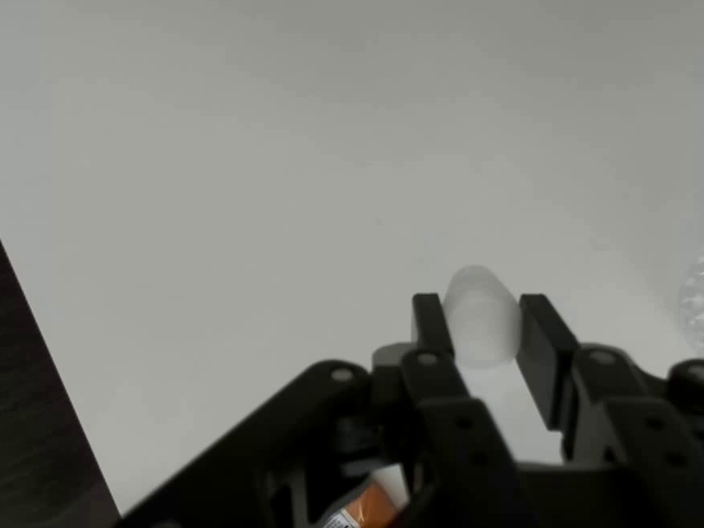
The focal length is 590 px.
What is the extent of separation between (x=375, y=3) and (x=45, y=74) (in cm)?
14.5

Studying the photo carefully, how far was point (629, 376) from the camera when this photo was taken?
11.8 centimetres

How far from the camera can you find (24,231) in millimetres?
278

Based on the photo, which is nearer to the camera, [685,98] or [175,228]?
[685,98]

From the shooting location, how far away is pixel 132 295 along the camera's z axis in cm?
27.7

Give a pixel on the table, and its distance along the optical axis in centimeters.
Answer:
(219, 215), 26.0 centimeters

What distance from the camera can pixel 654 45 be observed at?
21.3cm

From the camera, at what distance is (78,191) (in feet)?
0.88

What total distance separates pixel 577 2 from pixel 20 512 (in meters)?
0.79

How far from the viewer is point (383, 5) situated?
0.23 m

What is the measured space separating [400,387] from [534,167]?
0.14 metres

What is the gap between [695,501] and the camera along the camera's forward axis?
75mm

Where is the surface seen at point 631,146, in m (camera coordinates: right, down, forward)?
(0.108, -0.046, 0.224)

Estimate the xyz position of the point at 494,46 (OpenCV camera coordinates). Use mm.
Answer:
(55, -83, 223)

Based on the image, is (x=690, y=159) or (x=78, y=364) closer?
(x=690, y=159)

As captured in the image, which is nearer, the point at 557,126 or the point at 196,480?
the point at 196,480

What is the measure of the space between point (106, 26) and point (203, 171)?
70 millimetres

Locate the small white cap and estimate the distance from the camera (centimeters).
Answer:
(484, 324), 16.3 centimeters

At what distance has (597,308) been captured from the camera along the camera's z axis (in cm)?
24.3
